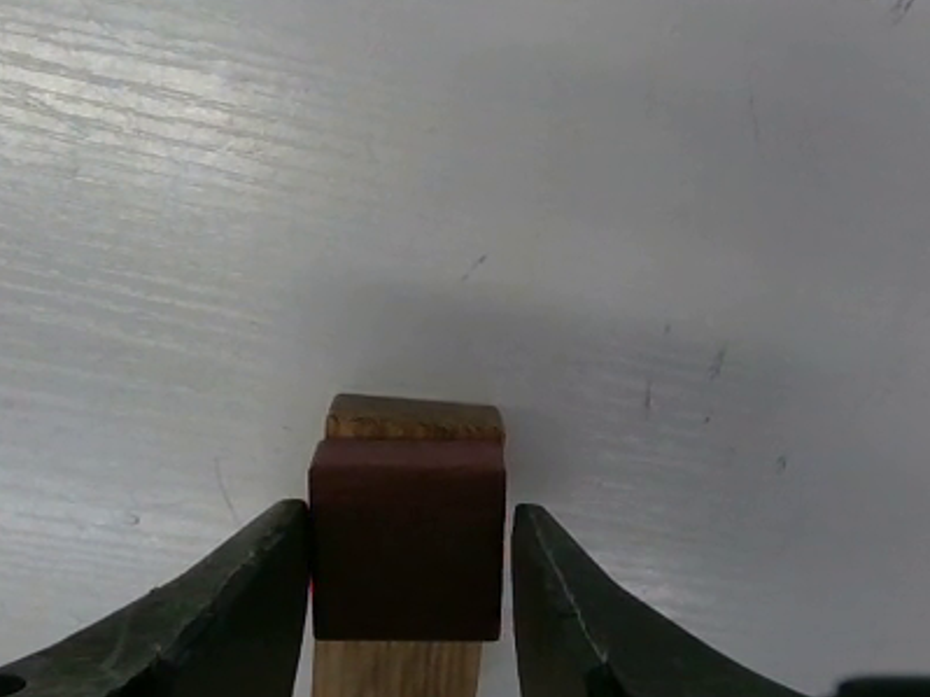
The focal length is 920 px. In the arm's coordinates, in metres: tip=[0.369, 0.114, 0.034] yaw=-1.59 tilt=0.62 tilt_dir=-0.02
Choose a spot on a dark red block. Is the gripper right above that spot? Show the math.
Dark red block: pixel (406, 539)
Where the gripper would land: (406, 525)
Offset right in the image ≈ 0.001 m
Offset up in the image ≈ 0.000 m
Image right, in the arm's axes = (cos(yaw), sin(yaw)) = (cos(-1.59), sin(-1.59)) = (-0.019, -1.000)
Image up, in the arm's axes = (-sin(yaw), cos(yaw)) = (1.000, -0.019)
Move = offset right × image right + offset up × image up = 0.001 × (-0.019, -1.000) + 0.000 × (1.000, -0.019) = (0.000, -0.001) m
Goal = tip + move = (0.369, 0.114) + (0.000, -0.001) = (0.369, 0.113) m
Length of the move = √(0.000² + (-0.001)²) = 0.001 m
Lined up (within 0.02 m)? 0.001 < 0.02, so yes
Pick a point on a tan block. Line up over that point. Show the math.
Tan block: pixel (402, 684)
Where the gripper would land: (406, 525)
Offset right in the image ≈ 0.000 m
Offset up in the image ≈ -0.032 m
Image right, in the arm's axes = (cos(yaw), sin(yaw)) = (cos(-1.59), sin(-1.59)) = (-0.019, -1.000)
Image up, in the arm's axes = (-sin(yaw), cos(yaw)) = (1.000, -0.019)
Move = offset right × image right + offset up × image up = 0.000 × (-0.019, -1.000) + (-0.032) × (1.000, -0.019) = (-0.032, 0.001) m
Goal = tip + move = (0.369, 0.114) + (-0.032, 0.001) = (0.337, 0.115) m
Length of the move = √((-0.032)² + 0.001²) = 0.032 m
Lined up to begin with (within 0.02 m)? 0.032 ≥ 0.02, so no
